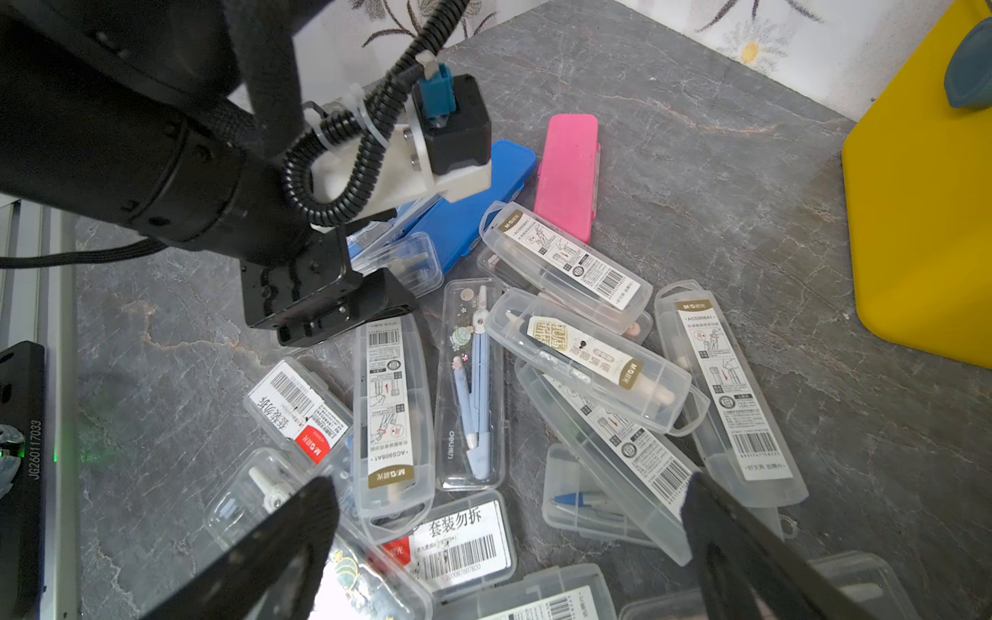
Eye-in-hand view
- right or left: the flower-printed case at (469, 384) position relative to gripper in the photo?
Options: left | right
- left
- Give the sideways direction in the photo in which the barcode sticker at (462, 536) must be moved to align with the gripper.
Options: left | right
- right
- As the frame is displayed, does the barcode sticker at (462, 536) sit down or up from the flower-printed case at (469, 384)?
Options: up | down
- down
